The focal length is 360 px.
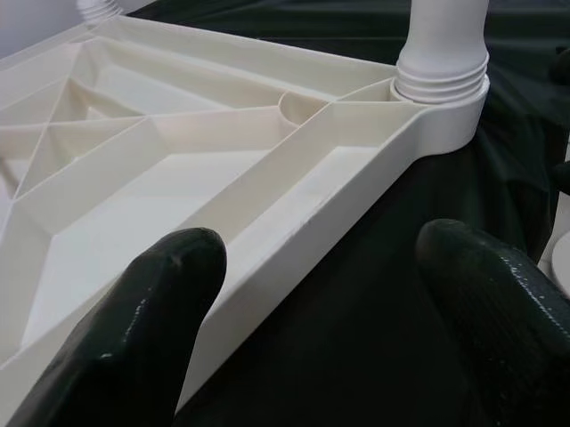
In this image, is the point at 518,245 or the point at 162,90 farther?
the point at 162,90

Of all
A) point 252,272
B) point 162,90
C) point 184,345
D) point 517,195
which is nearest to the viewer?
point 184,345

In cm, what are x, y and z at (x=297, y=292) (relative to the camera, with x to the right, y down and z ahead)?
(0.5, 3.7, 16.8)

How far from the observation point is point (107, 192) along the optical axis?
228mm

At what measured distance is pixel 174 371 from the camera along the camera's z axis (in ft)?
0.23

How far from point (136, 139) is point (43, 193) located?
0.06m

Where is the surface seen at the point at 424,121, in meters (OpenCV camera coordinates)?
(0.078, -0.052, 0.206)

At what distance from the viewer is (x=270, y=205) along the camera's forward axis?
200 mm

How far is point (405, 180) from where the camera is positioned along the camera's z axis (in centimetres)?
20.9

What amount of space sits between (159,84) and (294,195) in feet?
0.75

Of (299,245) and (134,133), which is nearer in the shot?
(299,245)

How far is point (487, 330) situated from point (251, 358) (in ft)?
0.34

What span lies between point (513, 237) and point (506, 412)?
0.14 m

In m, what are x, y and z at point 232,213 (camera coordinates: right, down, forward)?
(-0.028, 0.001, 0.184)

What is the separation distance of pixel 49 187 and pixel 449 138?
0.23 metres

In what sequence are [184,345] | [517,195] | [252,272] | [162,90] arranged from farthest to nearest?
[162,90], [517,195], [252,272], [184,345]

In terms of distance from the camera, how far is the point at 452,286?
8.1cm

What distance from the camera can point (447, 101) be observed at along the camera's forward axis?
20.1 cm

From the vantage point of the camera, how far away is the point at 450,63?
19.3 cm

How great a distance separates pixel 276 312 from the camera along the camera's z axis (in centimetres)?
16.2

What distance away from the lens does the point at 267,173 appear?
0.19m

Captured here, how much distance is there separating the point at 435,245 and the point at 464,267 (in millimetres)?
13
